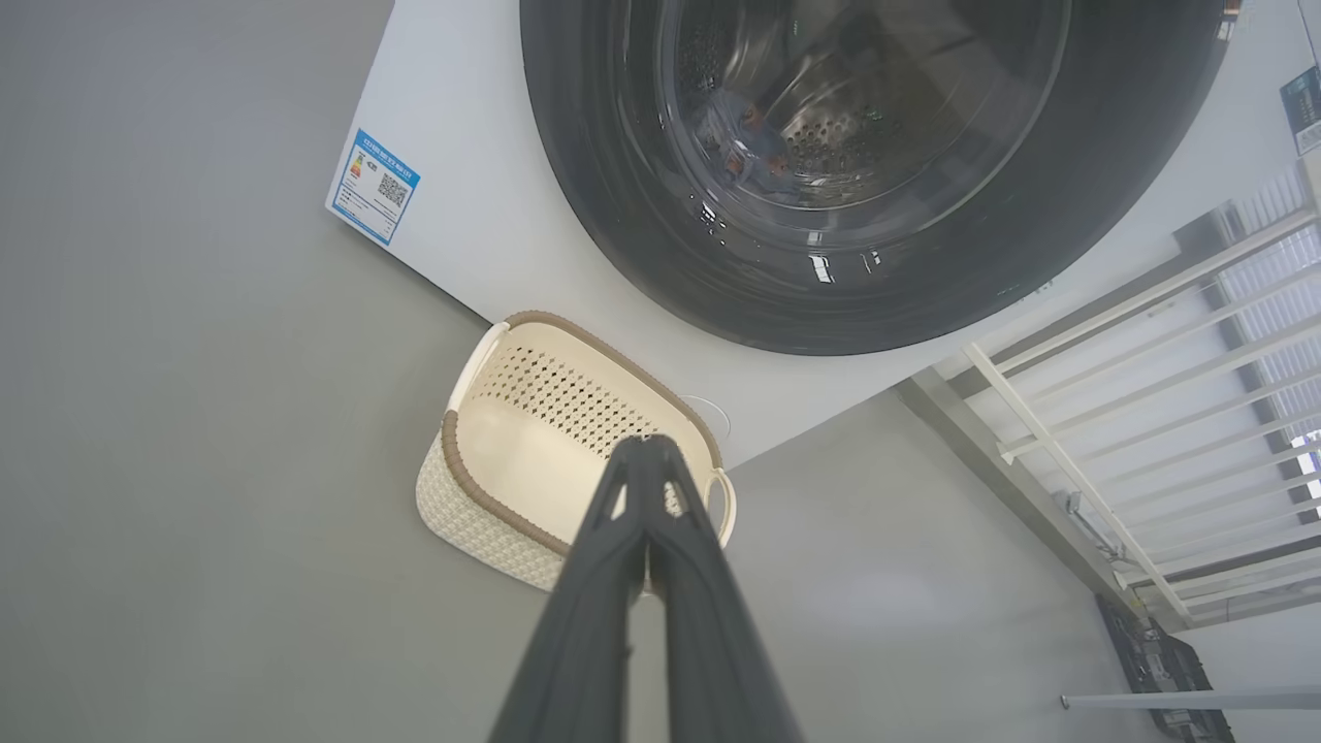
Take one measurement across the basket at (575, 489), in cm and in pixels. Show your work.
Actual size ~ 22.4 cm
Opposite edges: (523, 580), (643, 372)
Size in pixels = sqrt((643 - 523)**2 + (580 - 372)**2) = 240 px
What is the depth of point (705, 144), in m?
0.429
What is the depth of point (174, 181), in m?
0.426
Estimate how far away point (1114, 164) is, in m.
0.330
